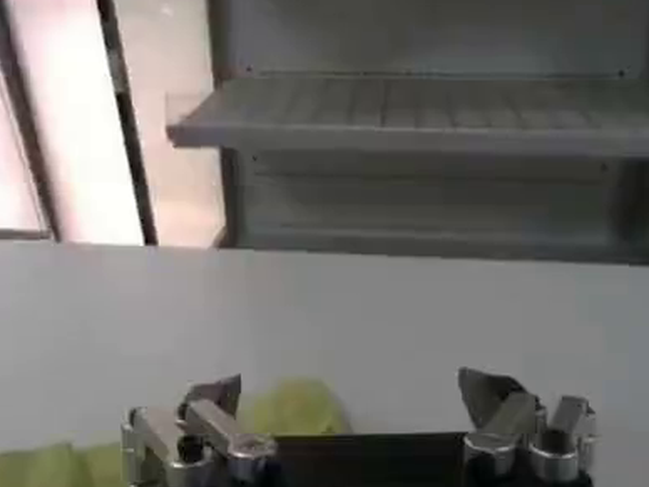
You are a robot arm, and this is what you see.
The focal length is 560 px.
What's the distance to pixel (522,44) from the camera position?
[A] 188.4 cm
[B] 70.5 cm
[C] 115.3 cm
[D] 308.0 cm
-> C
For pixel (221,42) and pixel (308,429), whose distance to the camera is larger?
[A] pixel (221,42)
[B] pixel (308,429)
-> A
Which is farther from the spot the photo was taken from, pixel (464,99) or pixel (387,298)?
[A] pixel (387,298)
[B] pixel (464,99)
-> B
How far into the scene is pixel (112,238), counting from the camera?
[A] 91.1 cm
[B] 180.2 cm
-> B
